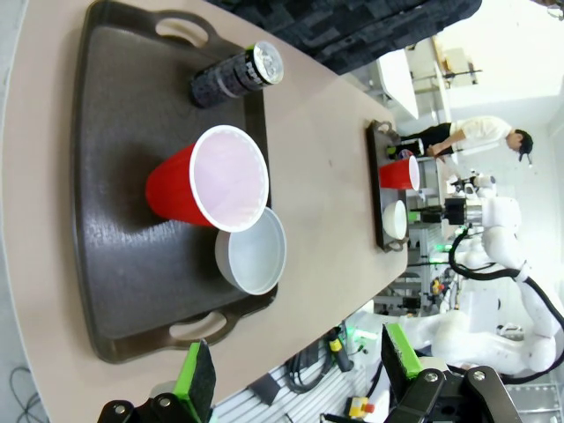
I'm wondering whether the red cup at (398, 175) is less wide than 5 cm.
no
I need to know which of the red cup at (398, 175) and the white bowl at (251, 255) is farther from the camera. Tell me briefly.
Looks like the red cup.
